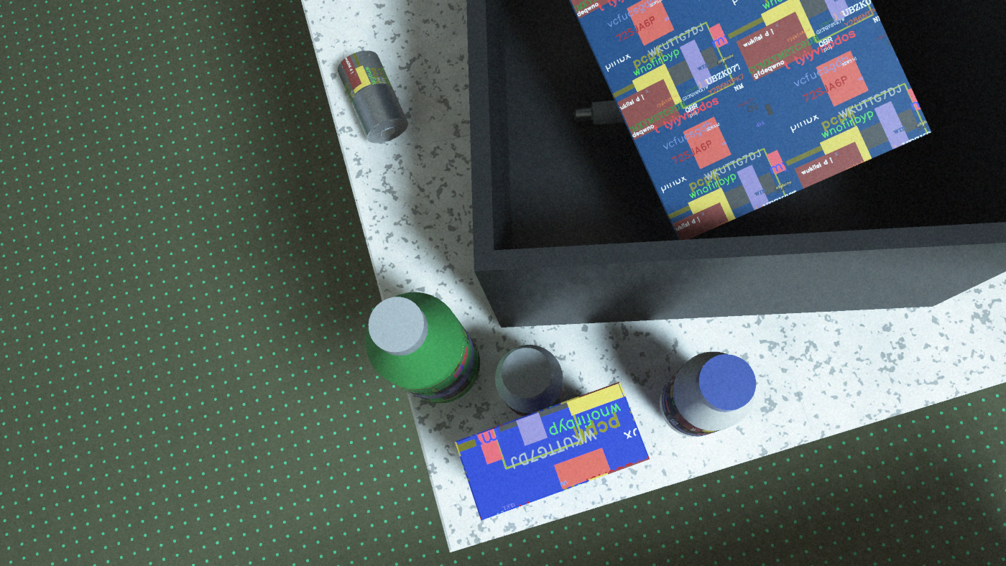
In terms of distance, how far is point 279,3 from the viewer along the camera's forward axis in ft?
4.953

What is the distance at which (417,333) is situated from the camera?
1.482 feet

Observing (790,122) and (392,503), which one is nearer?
(790,122)

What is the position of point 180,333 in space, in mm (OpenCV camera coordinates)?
(-526, 83, 1387)

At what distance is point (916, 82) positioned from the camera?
57.1cm

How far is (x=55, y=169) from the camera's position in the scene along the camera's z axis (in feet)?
4.827

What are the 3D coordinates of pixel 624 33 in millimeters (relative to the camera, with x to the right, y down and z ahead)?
(74, -151, 516)

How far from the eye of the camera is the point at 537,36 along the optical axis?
0.655m

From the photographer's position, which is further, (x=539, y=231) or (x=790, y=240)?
(x=539, y=231)

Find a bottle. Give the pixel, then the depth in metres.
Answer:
[708, 394], 0.454 metres

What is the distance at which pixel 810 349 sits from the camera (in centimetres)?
58.9

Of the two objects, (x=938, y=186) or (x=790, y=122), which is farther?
(x=938, y=186)

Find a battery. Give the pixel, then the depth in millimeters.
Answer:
(372,96), 622 millimeters

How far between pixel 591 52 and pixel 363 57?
172 mm

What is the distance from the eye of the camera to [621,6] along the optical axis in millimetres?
515

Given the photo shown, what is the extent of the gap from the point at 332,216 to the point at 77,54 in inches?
22.53

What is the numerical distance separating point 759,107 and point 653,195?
13.4 centimetres

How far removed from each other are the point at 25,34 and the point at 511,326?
4.465 feet

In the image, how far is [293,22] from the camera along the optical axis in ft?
4.917
